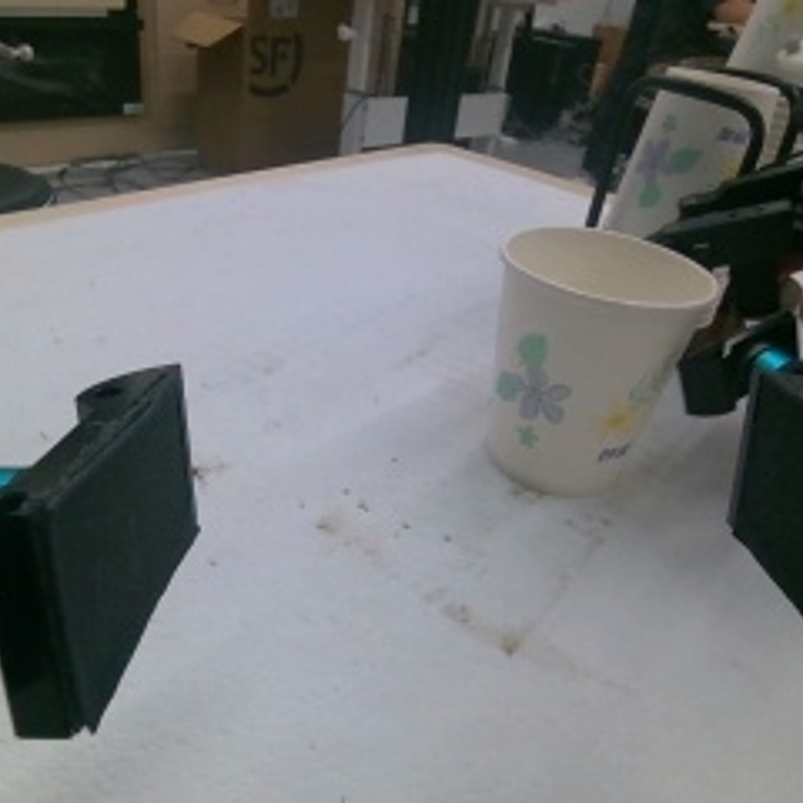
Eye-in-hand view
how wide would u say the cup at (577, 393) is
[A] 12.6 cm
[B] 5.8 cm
B
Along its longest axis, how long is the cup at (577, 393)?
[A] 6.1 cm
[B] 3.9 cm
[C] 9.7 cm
C
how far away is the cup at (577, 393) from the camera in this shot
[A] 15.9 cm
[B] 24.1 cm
B
